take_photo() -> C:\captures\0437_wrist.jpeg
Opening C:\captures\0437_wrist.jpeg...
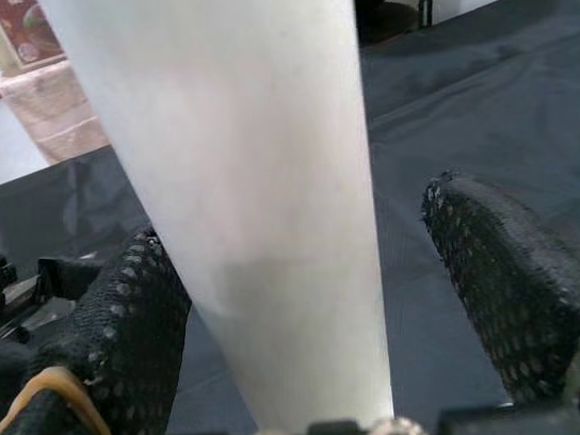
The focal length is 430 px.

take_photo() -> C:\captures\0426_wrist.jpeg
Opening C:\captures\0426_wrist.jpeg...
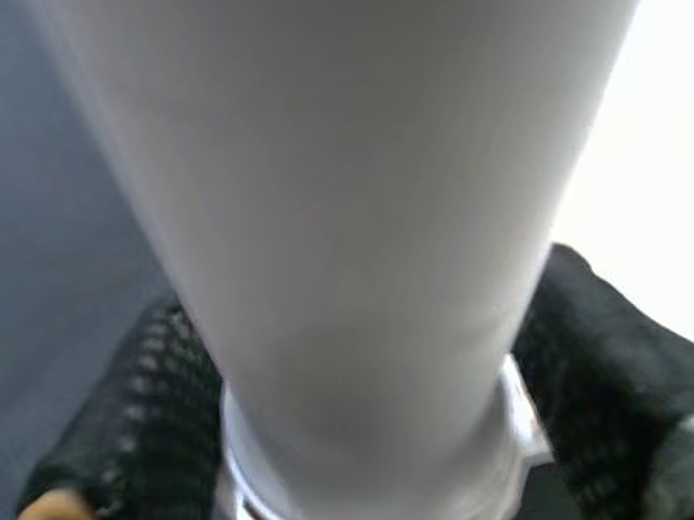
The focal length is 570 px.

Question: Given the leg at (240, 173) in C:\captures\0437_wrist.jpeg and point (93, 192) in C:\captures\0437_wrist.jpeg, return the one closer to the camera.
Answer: leg at (240, 173) in C:\captures\0437_wrist.jpeg

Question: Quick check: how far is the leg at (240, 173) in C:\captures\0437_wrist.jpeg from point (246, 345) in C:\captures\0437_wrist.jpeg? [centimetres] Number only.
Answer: 3.6

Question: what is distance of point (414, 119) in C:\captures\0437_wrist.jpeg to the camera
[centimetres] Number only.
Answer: 49.2

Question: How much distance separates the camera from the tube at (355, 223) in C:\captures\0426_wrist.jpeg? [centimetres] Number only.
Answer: 5.3

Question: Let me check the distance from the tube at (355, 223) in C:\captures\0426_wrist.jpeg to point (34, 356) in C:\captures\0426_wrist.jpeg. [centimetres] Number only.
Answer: 12.8

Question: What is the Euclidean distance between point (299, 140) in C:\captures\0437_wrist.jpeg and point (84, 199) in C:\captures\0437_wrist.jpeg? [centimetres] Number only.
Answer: 43.3

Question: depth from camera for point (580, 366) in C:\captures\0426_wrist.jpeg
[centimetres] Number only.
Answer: 6.4

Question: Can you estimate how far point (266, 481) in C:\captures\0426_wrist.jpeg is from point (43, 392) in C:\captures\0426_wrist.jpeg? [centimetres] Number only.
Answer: 9.4

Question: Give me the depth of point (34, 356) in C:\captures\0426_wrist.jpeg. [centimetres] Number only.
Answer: 14.6

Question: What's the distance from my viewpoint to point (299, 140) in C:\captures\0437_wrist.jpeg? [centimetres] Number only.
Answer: 6.1

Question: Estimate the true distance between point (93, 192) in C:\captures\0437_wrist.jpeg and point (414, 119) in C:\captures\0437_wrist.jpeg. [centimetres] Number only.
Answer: 36.1

